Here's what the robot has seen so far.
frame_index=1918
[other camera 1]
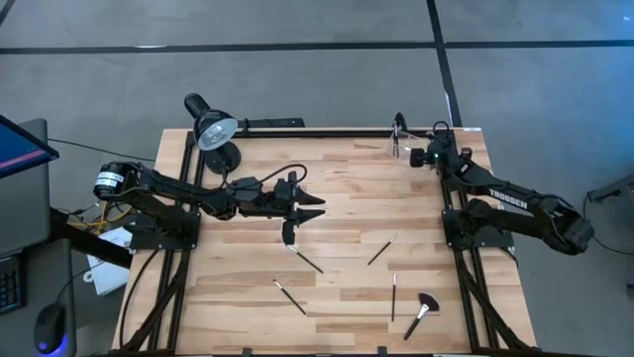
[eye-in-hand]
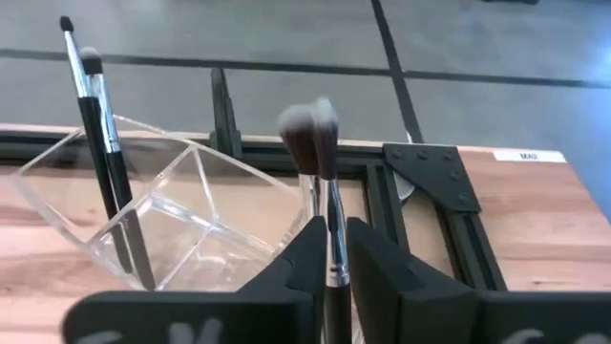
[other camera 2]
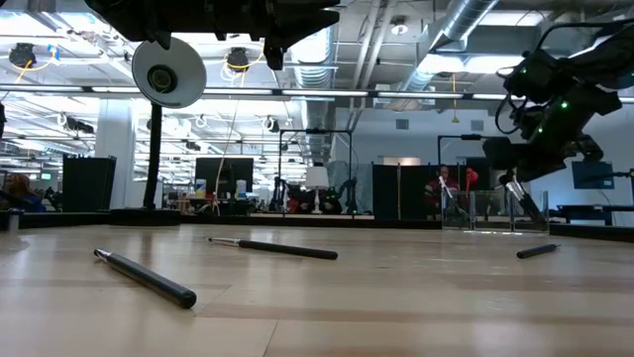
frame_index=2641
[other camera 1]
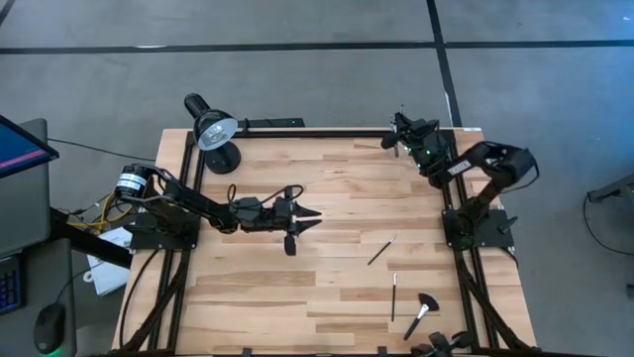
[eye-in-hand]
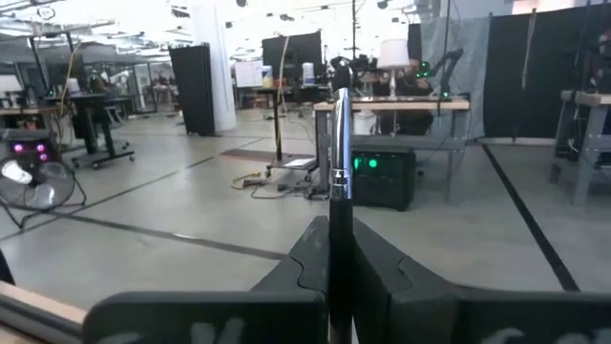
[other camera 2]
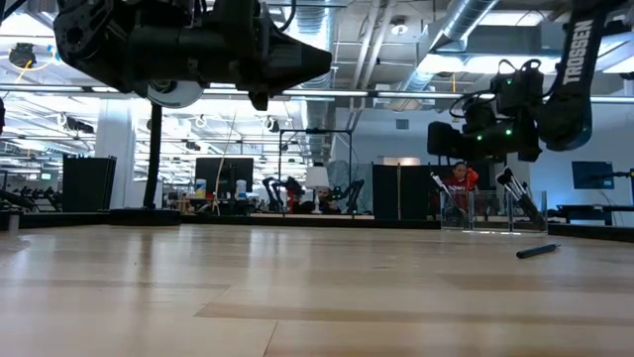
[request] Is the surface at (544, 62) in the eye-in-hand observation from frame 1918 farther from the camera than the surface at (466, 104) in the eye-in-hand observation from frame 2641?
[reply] no
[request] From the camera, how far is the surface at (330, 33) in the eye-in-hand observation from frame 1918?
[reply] 6.6 feet
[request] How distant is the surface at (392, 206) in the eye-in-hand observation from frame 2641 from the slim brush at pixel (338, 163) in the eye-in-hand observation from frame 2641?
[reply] 8.3 feet
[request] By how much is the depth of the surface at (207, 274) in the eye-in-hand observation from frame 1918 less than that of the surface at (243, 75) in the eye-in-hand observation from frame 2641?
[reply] 17.7 feet
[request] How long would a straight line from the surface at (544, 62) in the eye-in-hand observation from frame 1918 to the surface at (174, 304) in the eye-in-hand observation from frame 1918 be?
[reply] 8.5 feet
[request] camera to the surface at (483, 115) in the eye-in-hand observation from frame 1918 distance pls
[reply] 5.3 feet
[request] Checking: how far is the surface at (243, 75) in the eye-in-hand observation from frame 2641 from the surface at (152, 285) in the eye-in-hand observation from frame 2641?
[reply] 14.9 feet
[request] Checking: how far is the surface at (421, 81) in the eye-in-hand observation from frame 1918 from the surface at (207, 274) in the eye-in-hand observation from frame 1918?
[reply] 6.0 feet
